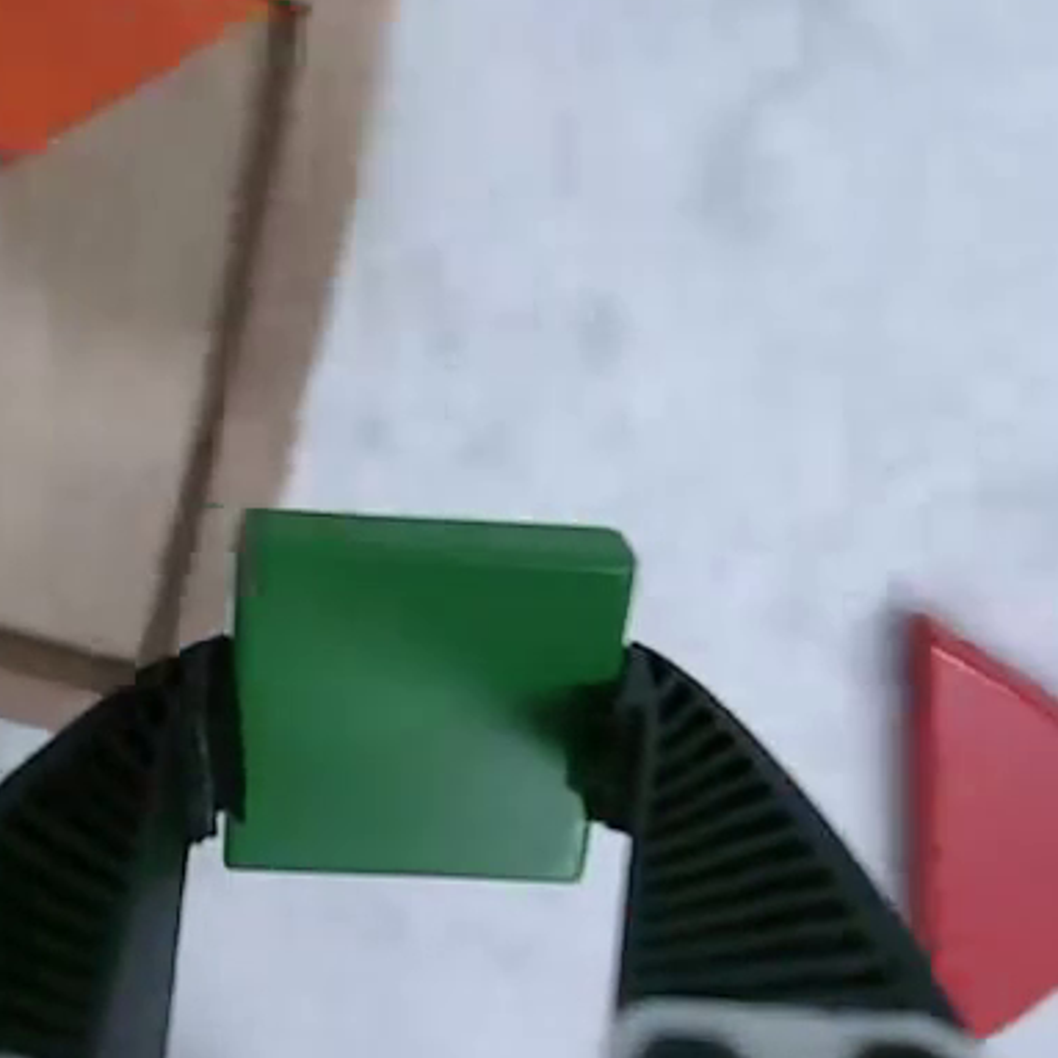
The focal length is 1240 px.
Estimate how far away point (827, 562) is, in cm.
17.3
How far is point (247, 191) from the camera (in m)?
0.15
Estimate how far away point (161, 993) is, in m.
0.10
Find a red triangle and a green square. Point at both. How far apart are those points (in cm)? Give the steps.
Red triangle: pixel (1037, 827), depth ≈ 18.5 cm
Green square: pixel (426, 703), depth ≈ 12.1 cm
Difference in the image plane ≈ 9.7 cm
Depth difference = 18.5 − 12.1 = 6.4 cm
Straight-line distance = √(difference in the image plane² + depth difference²) = √(9.7² + 6.4²) = 11.6 cm
